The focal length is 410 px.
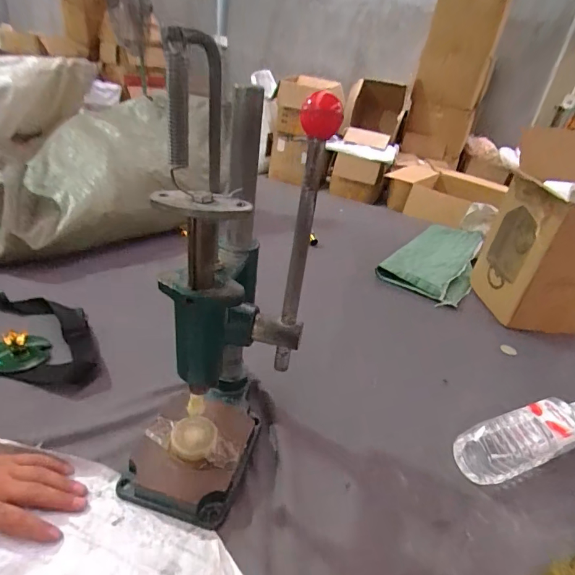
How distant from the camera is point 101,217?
0.808 meters

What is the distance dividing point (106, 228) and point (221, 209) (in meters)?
0.620

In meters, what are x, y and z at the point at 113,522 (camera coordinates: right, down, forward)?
(-0.171, 0.231, 0.399)

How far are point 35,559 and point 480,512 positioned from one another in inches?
17.77

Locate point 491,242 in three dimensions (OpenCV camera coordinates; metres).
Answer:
(0.425, -0.095, 0.844)

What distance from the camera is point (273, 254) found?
1.041 meters

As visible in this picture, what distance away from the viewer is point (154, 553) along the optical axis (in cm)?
38.1

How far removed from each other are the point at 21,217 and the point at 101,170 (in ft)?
0.571

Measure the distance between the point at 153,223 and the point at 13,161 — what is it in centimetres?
26.5

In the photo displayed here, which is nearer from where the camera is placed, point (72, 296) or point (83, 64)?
point (72, 296)

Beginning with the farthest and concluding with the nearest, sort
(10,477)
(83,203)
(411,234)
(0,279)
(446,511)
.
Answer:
(411,234)
(83,203)
(0,279)
(446,511)
(10,477)

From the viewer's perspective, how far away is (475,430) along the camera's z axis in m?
0.495

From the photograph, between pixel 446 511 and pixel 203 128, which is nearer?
pixel 446 511

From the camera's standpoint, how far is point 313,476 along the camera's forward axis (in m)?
0.470

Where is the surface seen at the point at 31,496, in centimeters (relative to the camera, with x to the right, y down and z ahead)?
(-24.6, 20.1, 39.0)

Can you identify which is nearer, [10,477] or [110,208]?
[10,477]

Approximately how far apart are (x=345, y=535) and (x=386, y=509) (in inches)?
2.36

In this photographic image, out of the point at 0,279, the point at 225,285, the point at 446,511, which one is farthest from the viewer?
the point at 0,279

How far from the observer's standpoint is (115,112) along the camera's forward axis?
972 millimetres

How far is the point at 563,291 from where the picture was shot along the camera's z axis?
2.410ft

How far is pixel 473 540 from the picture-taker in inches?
16.92

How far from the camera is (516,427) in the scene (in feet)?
1.635

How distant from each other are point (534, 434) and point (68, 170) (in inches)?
36.92
